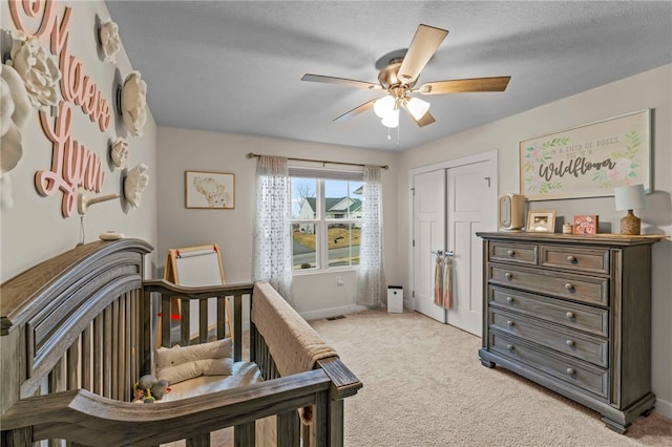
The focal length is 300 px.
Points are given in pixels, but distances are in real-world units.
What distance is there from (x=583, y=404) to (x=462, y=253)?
175 cm

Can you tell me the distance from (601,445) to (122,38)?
3.57m

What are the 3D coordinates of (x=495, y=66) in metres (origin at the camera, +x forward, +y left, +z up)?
(1.95, -1.02, 1.01)

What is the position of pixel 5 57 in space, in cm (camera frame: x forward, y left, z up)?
(69, 76, 38)

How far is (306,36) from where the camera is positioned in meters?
1.62

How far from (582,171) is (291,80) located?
242cm

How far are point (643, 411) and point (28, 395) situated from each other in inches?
125

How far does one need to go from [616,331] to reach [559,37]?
1.81 m

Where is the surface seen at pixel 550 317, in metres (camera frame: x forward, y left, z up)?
(2.26, -1.60, -0.70)

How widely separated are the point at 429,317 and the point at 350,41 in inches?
136

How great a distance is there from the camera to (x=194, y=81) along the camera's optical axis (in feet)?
7.08

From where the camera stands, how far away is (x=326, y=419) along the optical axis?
2.91ft

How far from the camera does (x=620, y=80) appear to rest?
2.21 m

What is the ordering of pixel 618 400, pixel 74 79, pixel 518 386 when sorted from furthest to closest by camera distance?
pixel 518 386 → pixel 618 400 → pixel 74 79

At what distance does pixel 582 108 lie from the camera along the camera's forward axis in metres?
2.45

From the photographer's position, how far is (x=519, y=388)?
2361mm

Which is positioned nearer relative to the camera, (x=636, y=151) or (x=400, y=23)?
(x=400, y=23)

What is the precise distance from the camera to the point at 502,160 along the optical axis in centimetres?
309

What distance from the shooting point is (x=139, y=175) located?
5.73 feet

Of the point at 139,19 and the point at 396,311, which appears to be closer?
the point at 139,19

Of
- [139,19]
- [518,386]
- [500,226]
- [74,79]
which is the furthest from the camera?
[500,226]

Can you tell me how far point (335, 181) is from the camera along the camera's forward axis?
4148 millimetres

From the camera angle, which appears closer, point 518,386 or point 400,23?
point 400,23
